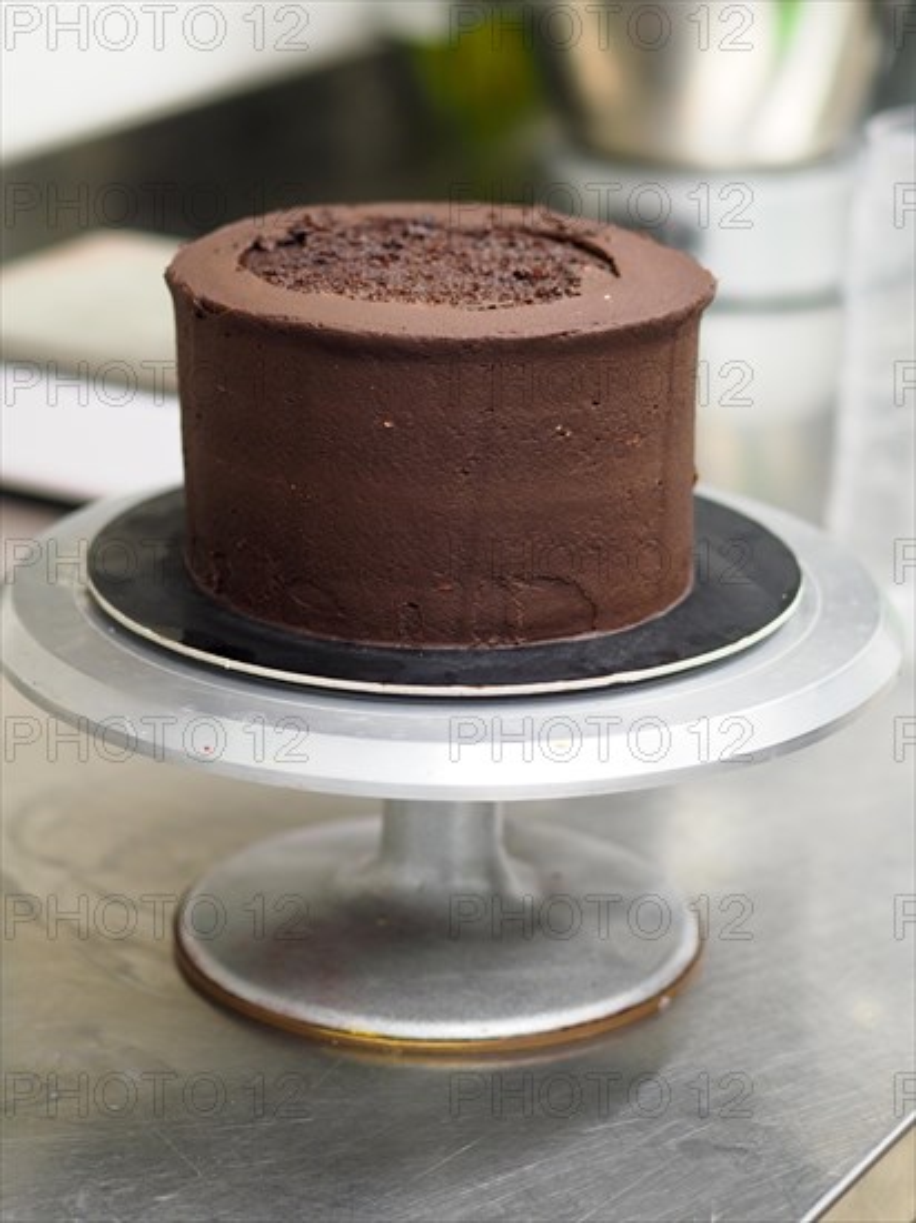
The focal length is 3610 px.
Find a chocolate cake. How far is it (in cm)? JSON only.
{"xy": [439, 423], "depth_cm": 116.2}
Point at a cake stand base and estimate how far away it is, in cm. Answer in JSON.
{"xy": [439, 932], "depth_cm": 130.6}
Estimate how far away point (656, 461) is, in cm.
120.8
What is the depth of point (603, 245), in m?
1.255
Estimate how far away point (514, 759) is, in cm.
113.3
